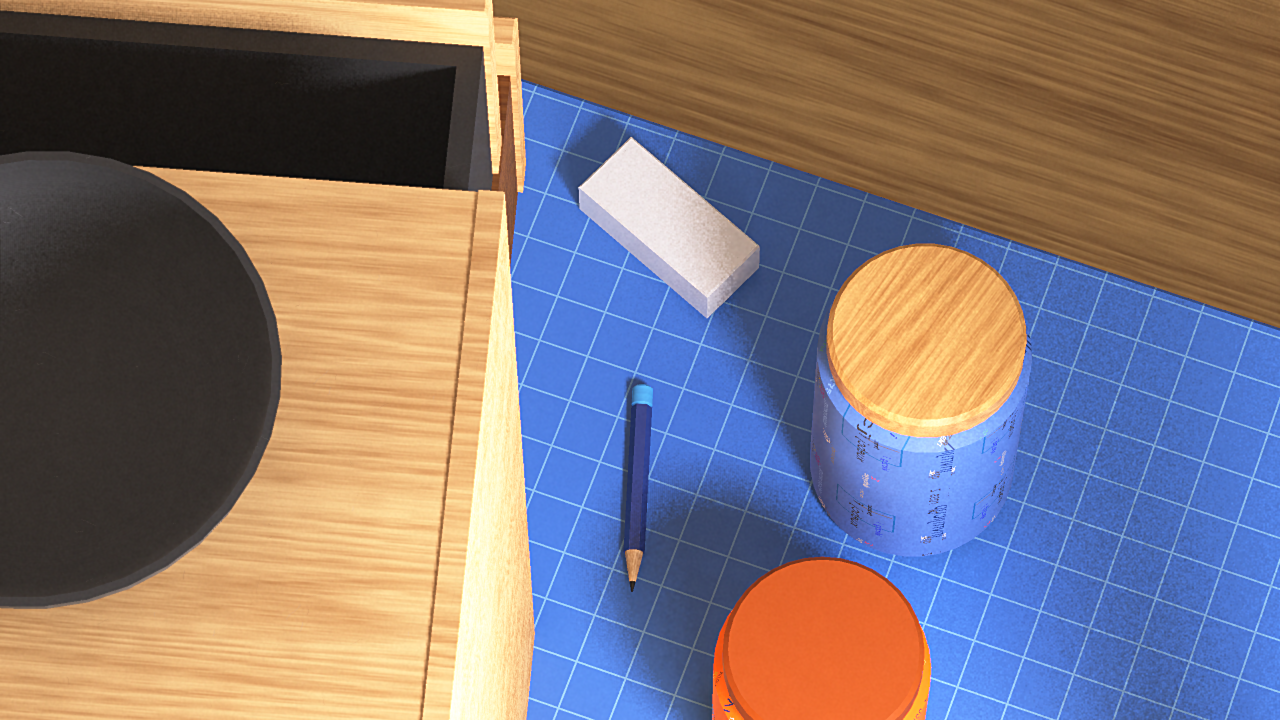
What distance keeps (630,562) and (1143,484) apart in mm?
205

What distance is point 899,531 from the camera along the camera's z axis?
2014 mm

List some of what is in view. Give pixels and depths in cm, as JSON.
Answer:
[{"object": "box", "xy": [669, 227], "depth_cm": 207.4}]

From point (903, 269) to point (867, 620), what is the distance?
131mm

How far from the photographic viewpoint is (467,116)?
169.9 cm

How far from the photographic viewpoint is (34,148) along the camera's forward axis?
5.887 ft

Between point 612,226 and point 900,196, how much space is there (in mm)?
849

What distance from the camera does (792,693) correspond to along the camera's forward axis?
1922 mm

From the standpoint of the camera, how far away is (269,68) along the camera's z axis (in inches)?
67.70

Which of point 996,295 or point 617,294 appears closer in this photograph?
point 996,295

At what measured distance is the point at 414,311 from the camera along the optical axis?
1.636 meters

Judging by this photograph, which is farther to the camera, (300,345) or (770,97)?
(770,97)

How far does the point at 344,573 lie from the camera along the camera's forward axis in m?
1.602

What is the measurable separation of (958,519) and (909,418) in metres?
0.100

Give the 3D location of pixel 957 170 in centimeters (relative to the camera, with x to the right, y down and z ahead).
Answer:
(17.8, -10.6, 292.6)

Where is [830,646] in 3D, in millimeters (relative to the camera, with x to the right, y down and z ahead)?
(70, 106, 1929)

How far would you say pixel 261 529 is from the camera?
1.608 m

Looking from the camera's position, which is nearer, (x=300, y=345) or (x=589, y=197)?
(x=300, y=345)
